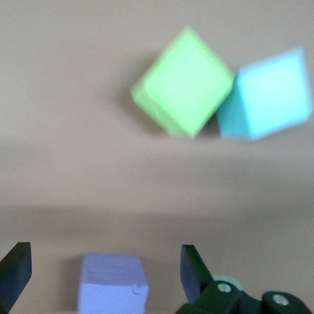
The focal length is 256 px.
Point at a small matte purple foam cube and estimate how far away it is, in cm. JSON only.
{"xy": [112, 284], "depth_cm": 22.2}
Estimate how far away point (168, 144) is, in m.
0.272
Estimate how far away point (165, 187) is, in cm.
27.7
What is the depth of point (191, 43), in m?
0.201
